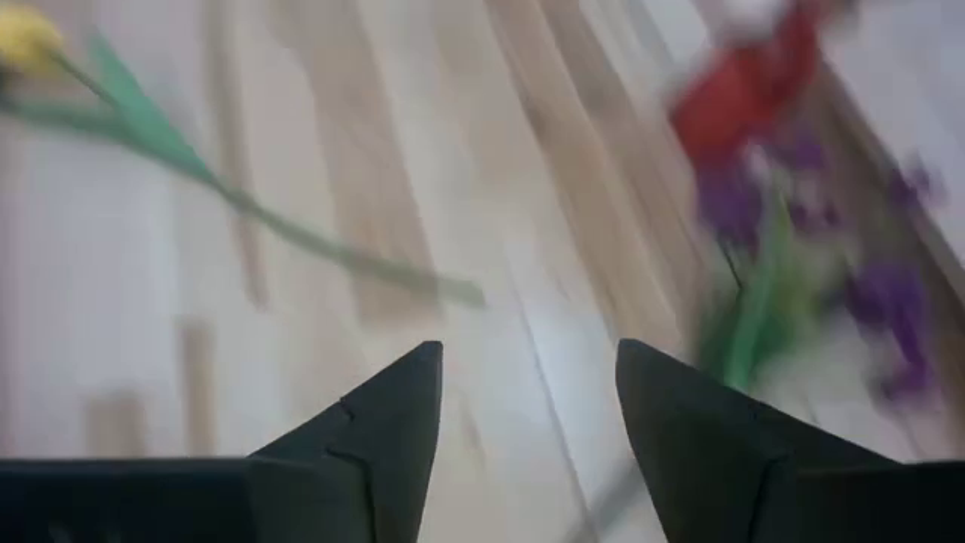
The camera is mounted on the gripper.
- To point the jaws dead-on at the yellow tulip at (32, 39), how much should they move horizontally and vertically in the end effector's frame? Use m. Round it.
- left: 0.26 metres and up: 0.08 metres
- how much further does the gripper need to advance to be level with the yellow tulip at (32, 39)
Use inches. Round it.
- 8 inches
